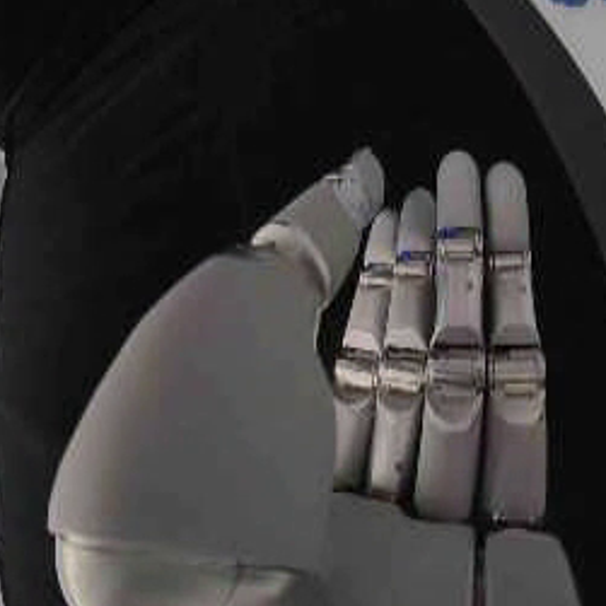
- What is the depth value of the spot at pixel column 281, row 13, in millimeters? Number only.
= 740
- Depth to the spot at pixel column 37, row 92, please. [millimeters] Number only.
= 1058
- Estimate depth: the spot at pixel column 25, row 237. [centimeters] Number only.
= 98.7
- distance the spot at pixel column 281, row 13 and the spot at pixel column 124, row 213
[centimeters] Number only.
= 61.0
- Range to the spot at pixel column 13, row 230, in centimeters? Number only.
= 103.3
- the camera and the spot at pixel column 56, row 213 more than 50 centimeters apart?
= Yes.
